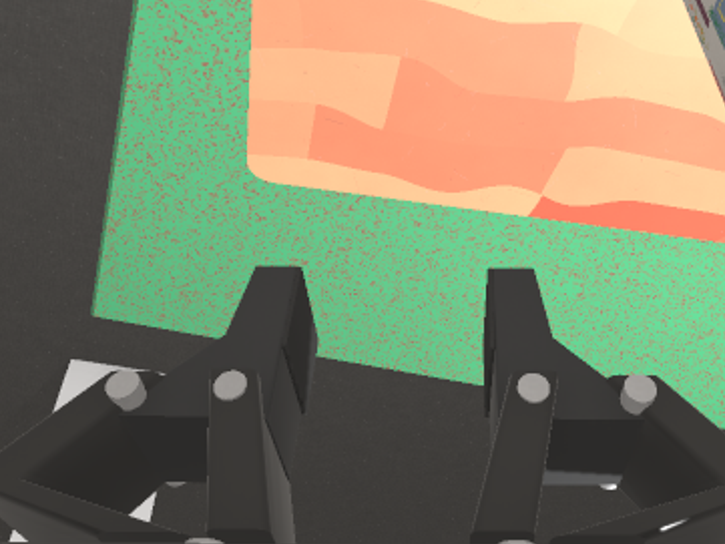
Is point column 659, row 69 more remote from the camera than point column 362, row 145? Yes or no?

No

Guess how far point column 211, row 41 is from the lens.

That's 28.9 cm.

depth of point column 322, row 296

Roughly 43.6 cm from the viewpoint.

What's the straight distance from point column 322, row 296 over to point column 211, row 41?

About 18.4 cm, straight-line.

